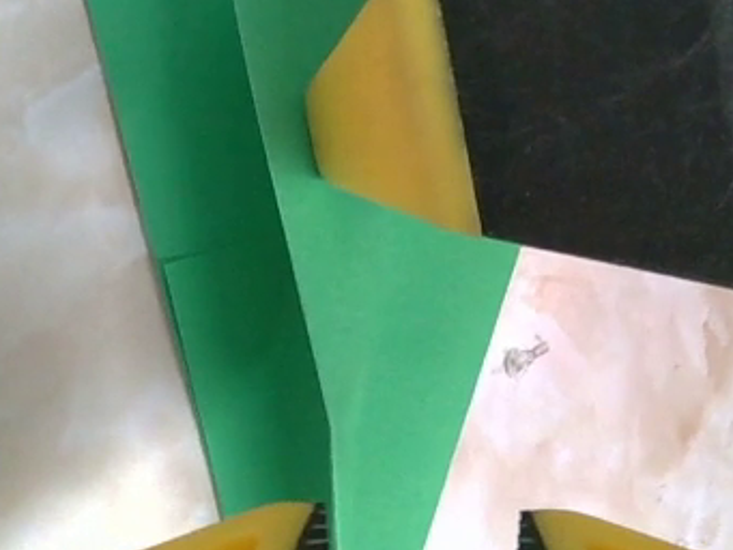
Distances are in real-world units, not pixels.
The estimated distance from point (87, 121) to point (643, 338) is 14.4 cm.
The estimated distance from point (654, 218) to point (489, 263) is 8.7 cm.
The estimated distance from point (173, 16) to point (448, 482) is 10.2 cm.
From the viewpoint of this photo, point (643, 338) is 21.2 cm away.
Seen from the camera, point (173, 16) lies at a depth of 14.4 cm.
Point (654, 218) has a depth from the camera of 9.2 cm.
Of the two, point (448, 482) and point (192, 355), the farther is point (448, 482).
